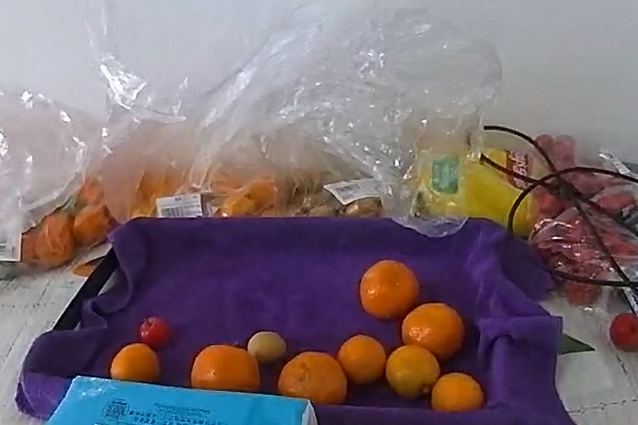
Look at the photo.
Looking through the camera, the bigger orange located at 389,285 is about 405 mm away.
Relative to the camera, the smaller orange located at 364,356 sits at a depth of 360 mm.
The bigger orange located at 389,285 has a width of 42 mm.
